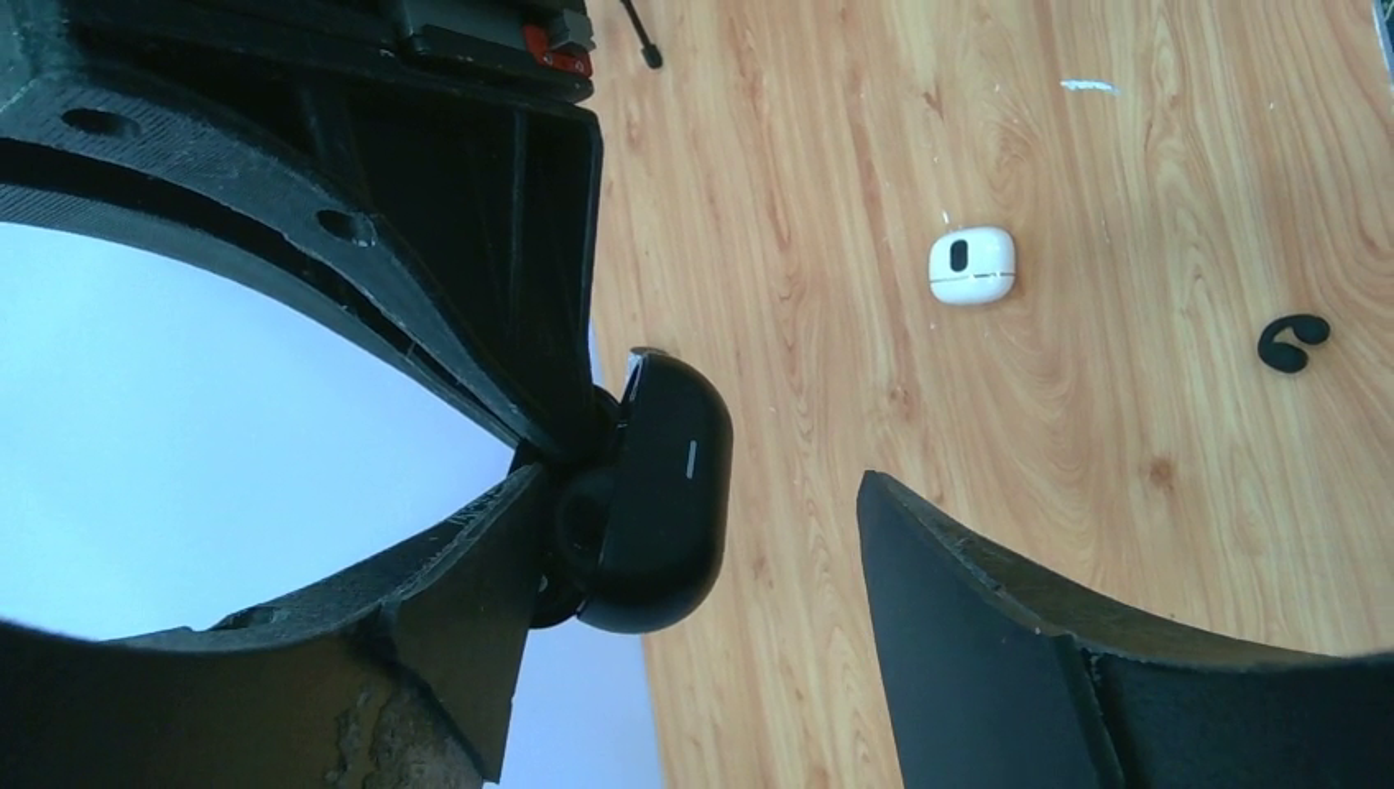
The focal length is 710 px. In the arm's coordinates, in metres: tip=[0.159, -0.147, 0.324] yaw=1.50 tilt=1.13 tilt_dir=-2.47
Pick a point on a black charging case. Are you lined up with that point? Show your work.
Black charging case: at (666, 493)
Going straight down, the gripper lands at: (703, 484)
Offset right in the picture ≈ 0.003 m
Offset up in the picture ≈ 0.000 m
Picture right, in the arm's axes = (cos(yaw), sin(yaw)) = (cos(1.50), sin(1.50)) = (0.071, 0.997)
Picture up, in the arm's axes = (-sin(yaw), cos(yaw)) = (-0.997, 0.071)
Move = offset right * picture right + offset up * picture up = 0.003 * (0.071, 0.997) + 0.000 * (-0.997, 0.071) = (0.000, 0.003) m
Goal = tip + move = (0.159, -0.147) + (0.000, 0.003) = (0.159, -0.144) m
Distance to move = sqrt(0.000^2 + 0.003^2) = 0.003 m
Lined up (within 0.02 m)? 0.003 < 0.02, so yes
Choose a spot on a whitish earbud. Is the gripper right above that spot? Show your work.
Whitish earbud: at (972, 267)
Going straight down, the gripper lands at: (703, 484)
Offset right in the picture ≈ -0.137 m (measured parallel to the ground, though from here the point appears right of the landing spot)
Offset up in the picture ≈ 0.054 m
Picture right, in the arm's axes = (cos(yaw), sin(yaw)) = (cos(1.50), sin(1.50)) = (0.071, 0.997)
Picture up, in the arm's axes = (-sin(yaw), cos(yaw)) = (-0.997, 0.071)
Move = offset right * picture right + offset up * picture up = -0.137 * (0.071, 0.997) + 0.054 * (-0.997, 0.071) = (-0.064, -0.133) m
Goal = tip + move = (0.159, -0.147) + (-0.064, -0.133) = (0.095, -0.280) m
Distance to move = sqrt((-0.064)^2 + (-0.133)^2) = 0.148 m
Lined up (within 0.02 m)? 0.148 >= 0.02, so no
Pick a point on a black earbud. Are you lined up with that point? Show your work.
Black earbud: at (1292, 341)
Going straight down, the gripper lands at: (703, 484)
Offset right in the picture ≈ 0.015 m
Offset up in the picture ≈ 0.021 m
Picture right, in the arm's axes = (cos(yaw), sin(yaw)) = (cos(1.50), sin(1.50)) = (0.071, 0.997)
Picture up, in the arm's axes = (-sin(yaw), cos(yaw)) = (-0.997, 0.071)
Move = offset right * picture right + offset up * picture up = 0.015 * (0.071, 0.997) + 0.021 * (-0.997, 0.071) = (-0.020, 0.016) m
Goal = tip + move = (0.159, -0.147) + (-0.020, 0.016) = (0.139, -0.131) m
Distance to move = sqrt((-0.020)^2 + 0.016^2) = 0.026 m
Lined up (within 0.02 m)? 0.026 >= 0.02, so no
